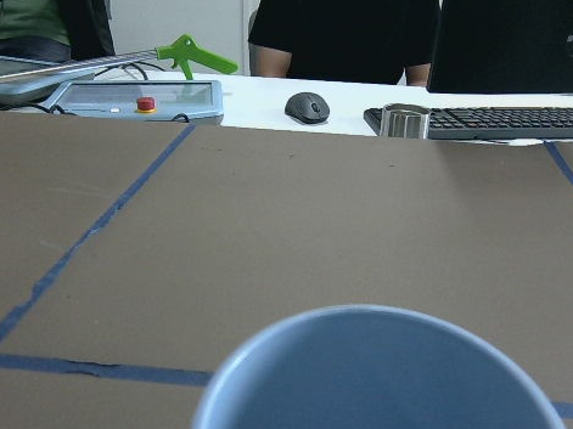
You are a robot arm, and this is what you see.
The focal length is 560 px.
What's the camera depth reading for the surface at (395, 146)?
The estimated depth of the surface at (395, 146) from the camera is 604 millimeters.
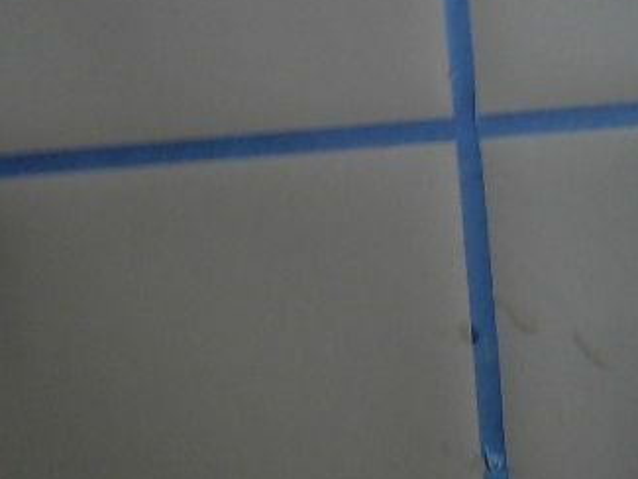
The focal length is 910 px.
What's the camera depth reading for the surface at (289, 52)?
The estimated depth of the surface at (289, 52) from the camera is 368 millimeters.
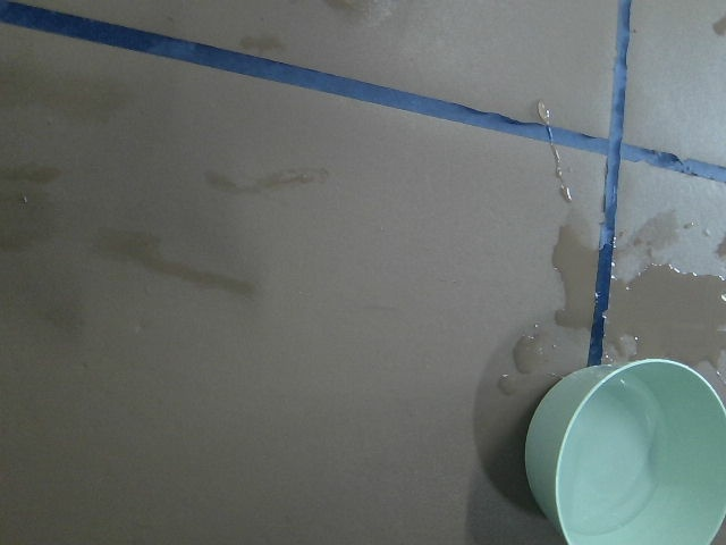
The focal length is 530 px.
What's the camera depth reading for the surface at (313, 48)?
The estimated depth of the surface at (313, 48) from the camera is 270 millimeters.
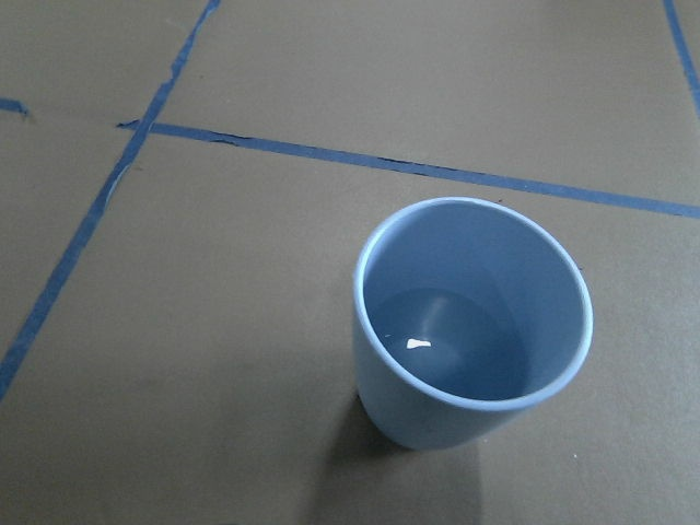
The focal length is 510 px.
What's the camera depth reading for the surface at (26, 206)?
The estimated depth of the surface at (26, 206) from the camera is 298 millimeters.
